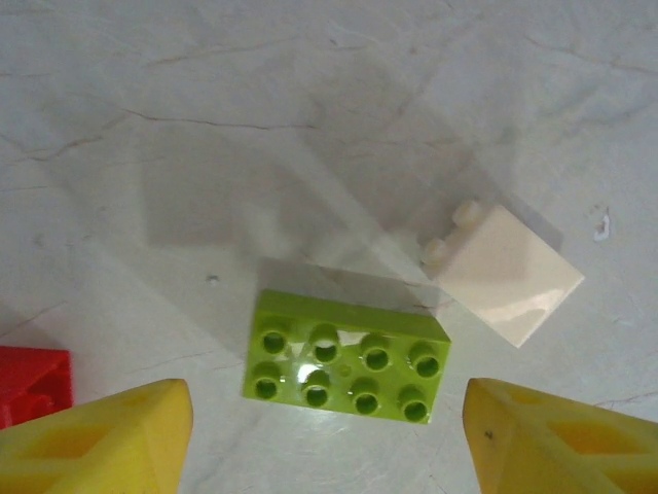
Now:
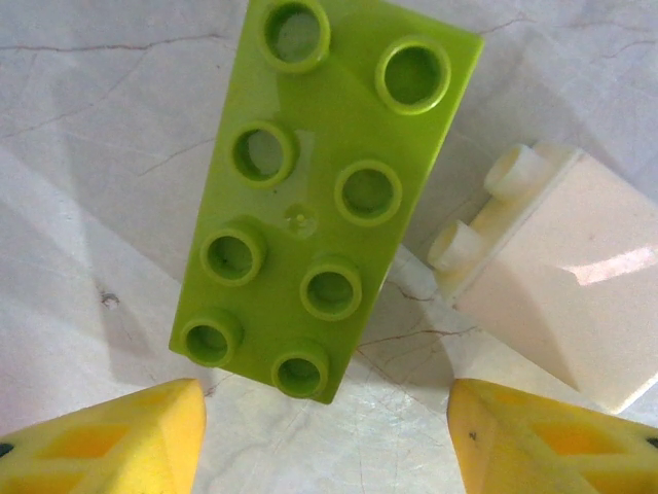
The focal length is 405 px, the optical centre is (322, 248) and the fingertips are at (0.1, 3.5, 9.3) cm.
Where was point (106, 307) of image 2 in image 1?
[209, 284]
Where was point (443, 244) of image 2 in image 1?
[429, 251]
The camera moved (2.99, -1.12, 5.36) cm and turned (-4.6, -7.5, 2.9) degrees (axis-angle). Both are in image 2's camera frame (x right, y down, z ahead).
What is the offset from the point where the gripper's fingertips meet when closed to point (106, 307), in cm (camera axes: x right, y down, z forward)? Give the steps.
Match in image 1: (209, 284)
Lens distortion: small
With the camera's turn undone = (209, 284) rotated by (4.6, 7.5, -2.9) degrees = (266, 255)
Parallax in x = 266 - 106 = 160 px
Pixels from centre = 266 - 322 = -56 px
Depth = (focal length · move right - pixels from centre · move ahead) / parallax = (405 · 2.99 - (-56) · 5.36) / 160 = (1210.95 - (-300.16)) / 160 = 1511.11 / 160 = 9.4 cm
Right of the camera = (x - centre x) · depth / focal length = (106 - 322) · 9.4 / 405 = -5.0 cm
Down from the camera = (y - centre y) · depth / focal length = (307 - 248) · 9.4 / 405 = 1.4 cm
Offset = (right, down, depth) - fingertips = (-5.0, 1.4, 9.4) - (0.1, 3.5, 9.3) = (-5.1, -2.1, 0.1) cm
Between the fingers? no
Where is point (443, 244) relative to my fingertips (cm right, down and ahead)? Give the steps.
Match in image 1: (429, 251)
Lens distortion: small
With the camera's turn undone = (429, 251) rotated by (4.6, 7.5, -2.9) degrees = (488, 211)
Parallax in x = 488 - 443 = 45 px
Pixels from centre = 488 - 322 = 166 px
Depth = (focal length · move right - pixels from centre · move ahead) / parallax = (405 · 2.99 - 166 · 5.36) / 45 = (1210.95 - 889.76) / 45 = 321.19 / 45 = 7.1 cm
Right of the camera = (x - centre x) · depth / focal length = (443 - 322) · 7.1 / 405 = 2.1 cm
Down from the camera = (y - centre y) · depth / focal length = (244 - 248) · 7.1 / 405 = -0.1 cm
Offset = (right, down, depth) - fingertips = (2.1, -0.1, 7.1) - (0.1, 3.5, 9.3) = (2.0, -3.6, -2.2) cm
Between the fingers? no
